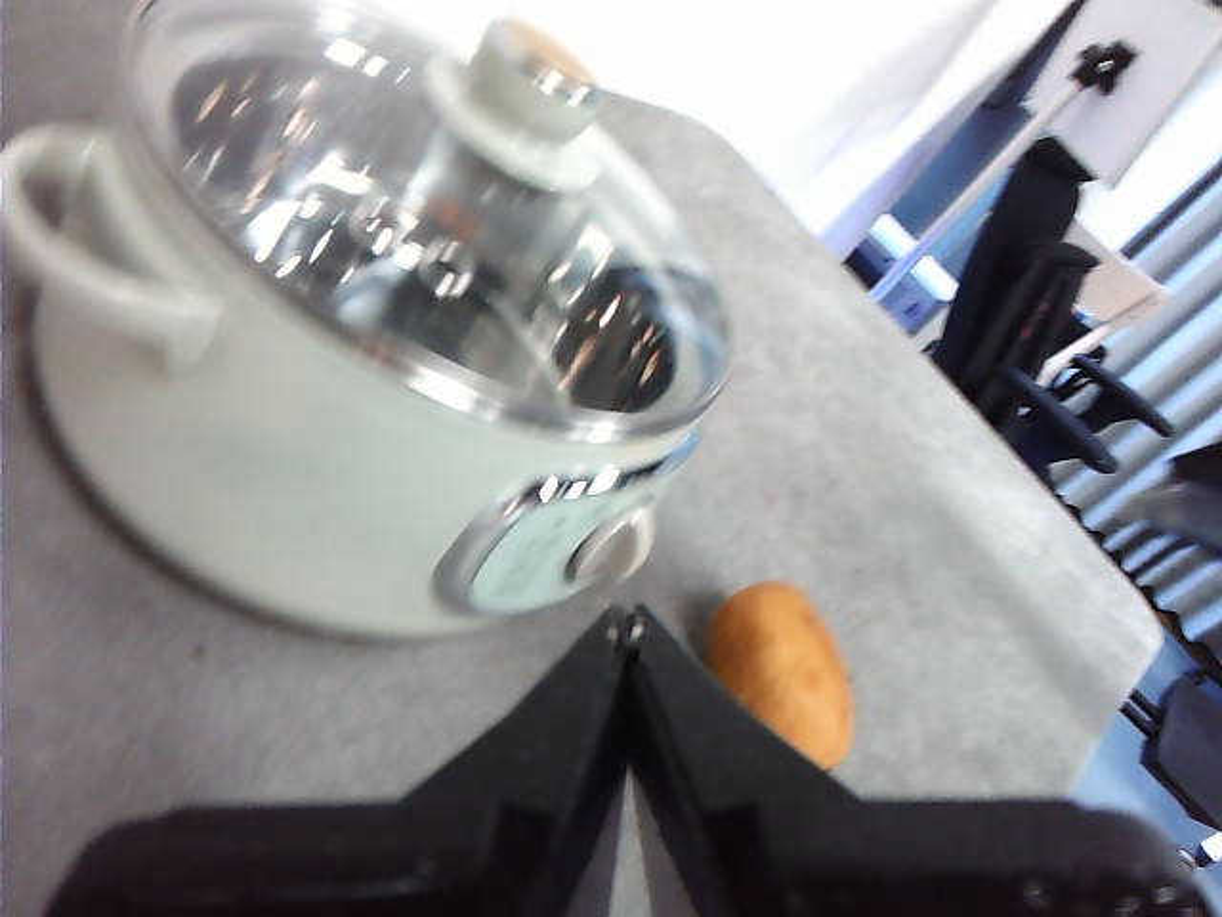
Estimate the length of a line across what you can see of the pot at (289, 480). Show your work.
Actual size ≈ 26.9 cm
Edges: (33, 319), (726, 319)
Apparent size = 726 - 33 = 693 px
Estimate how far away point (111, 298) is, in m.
0.23
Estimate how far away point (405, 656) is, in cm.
35.0
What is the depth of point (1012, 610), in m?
0.68
